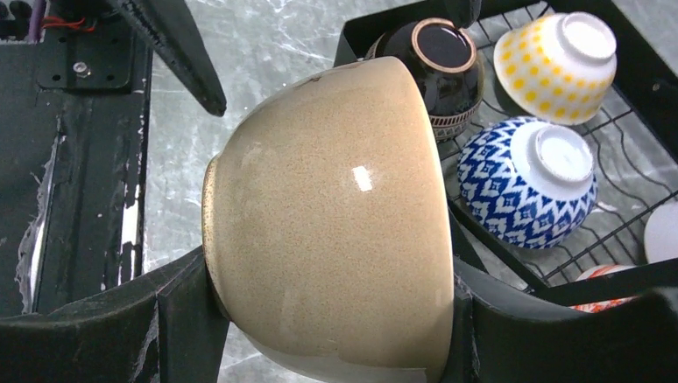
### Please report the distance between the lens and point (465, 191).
approximately 31.2 cm

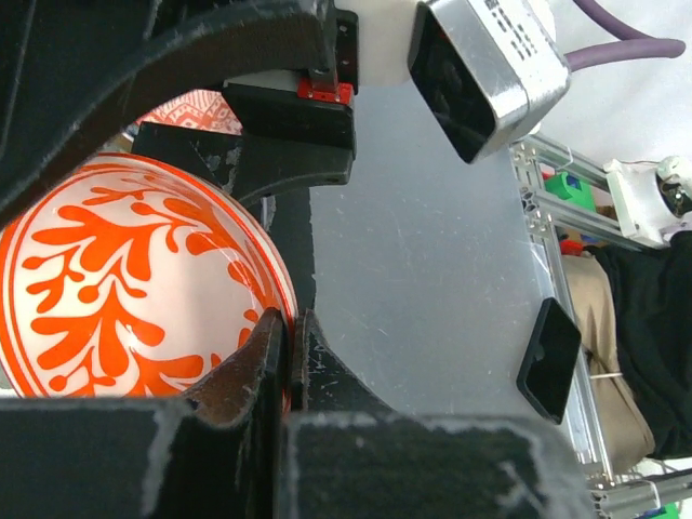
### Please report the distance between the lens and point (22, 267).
approximately 15.2 cm

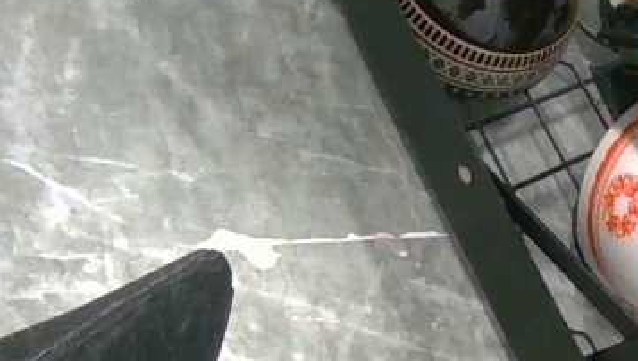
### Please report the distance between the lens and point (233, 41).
approximately 38.6 cm

